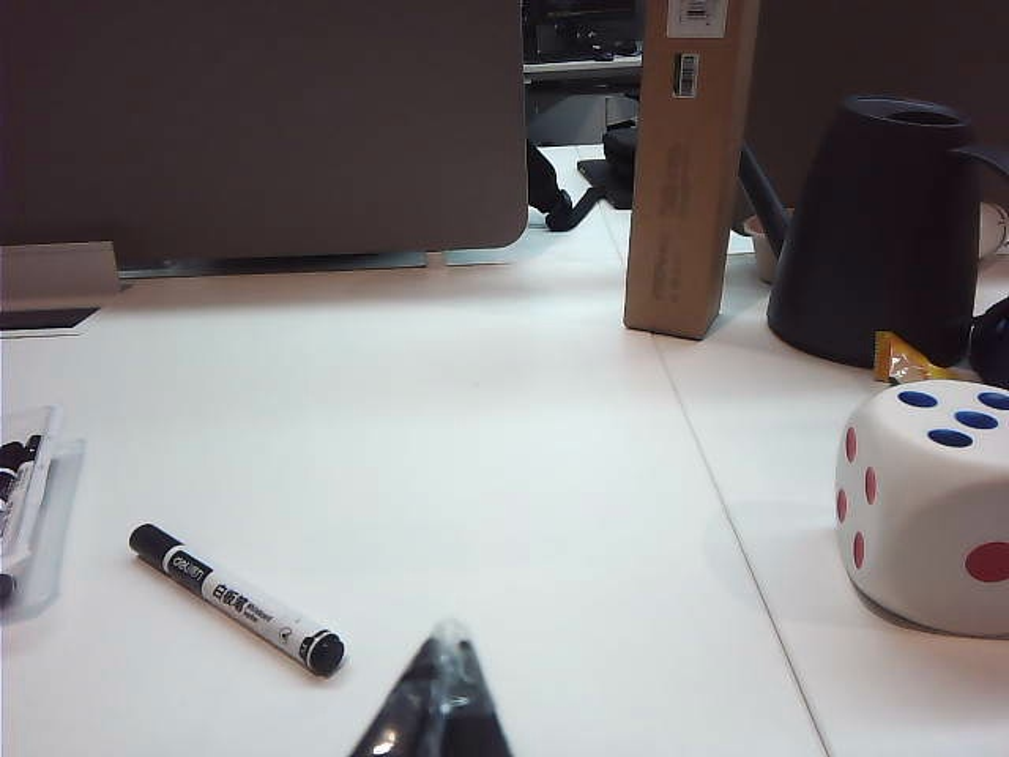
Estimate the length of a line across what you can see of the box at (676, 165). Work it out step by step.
Real size ~ 7.1 cm
Edge pixels: (638, 163), (737, 170)
Apparent size = sqrt((737 - 638)**2 + (170 - 163)**2) = 99 px
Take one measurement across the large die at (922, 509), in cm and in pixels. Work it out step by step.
Real size ~ 10.0 cm
Edge pixels: (922, 382), (922, 623)
Apparent size = 623 - 382 = 241 px
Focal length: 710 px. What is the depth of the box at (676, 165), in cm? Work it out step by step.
Depth = focal length * real size / apparent size = 710 * 7.1 / 99 = 50.9 cm
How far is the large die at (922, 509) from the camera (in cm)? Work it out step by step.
Depth = focal length * real size / apparent size = 710 * 10.0 / 241 = 29.5 cm
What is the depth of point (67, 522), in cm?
38.2
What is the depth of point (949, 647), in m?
0.28
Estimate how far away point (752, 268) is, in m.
0.72
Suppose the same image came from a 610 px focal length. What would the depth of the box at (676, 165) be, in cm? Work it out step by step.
Depth = focal length * real size / apparent size = 610 * 7.1 / 99 = 43.7 cm
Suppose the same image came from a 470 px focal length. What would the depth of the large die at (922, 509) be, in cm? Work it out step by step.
Depth = focal length * real size / apparent size = 470 * 10.0 / 241 = 19.5 cm
